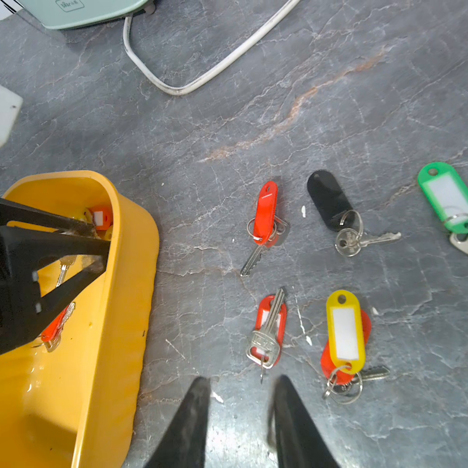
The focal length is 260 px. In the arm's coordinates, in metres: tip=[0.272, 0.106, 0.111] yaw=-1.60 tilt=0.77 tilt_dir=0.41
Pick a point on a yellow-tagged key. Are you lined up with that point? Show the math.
Yellow-tagged key: pixel (343, 306)
Where the gripper would land if lowered straight down: (297, 339)
Offset right in the picture ≈ 0.032 m
Offset up in the picture ≈ 0.023 m
Picture right, in the arm's axes = (cos(yaw), sin(yaw)) = (cos(-1.60), sin(-1.60)) = (-0.029, -1.000)
Picture up, in the arm's axes = (-sin(yaw), cos(yaw)) = (1.000, -0.029)
Move = offset right × picture right + offset up × picture up = 0.032 × (-0.029, -1.000) + 0.023 × (1.000, -0.029) = (0.022, -0.033) m
New position = tip + move = (0.272, 0.106) + (0.022, -0.033) = (0.294, 0.073) m
Length of the move = √(0.022² + (-0.033)²) = 0.040 m
Lined up (within 0.02 m)? 0.040 ≥ 0.02, so no
